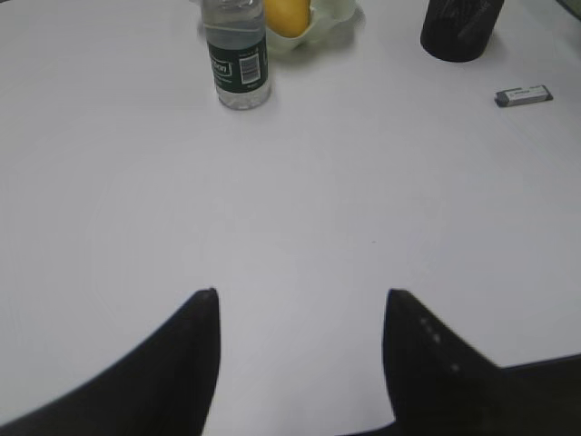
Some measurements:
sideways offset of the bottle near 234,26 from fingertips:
5.6 cm to the left
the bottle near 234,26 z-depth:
39.5 cm
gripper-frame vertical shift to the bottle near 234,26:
8.0 cm up
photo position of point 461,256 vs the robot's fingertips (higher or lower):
higher
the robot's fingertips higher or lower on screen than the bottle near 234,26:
lower
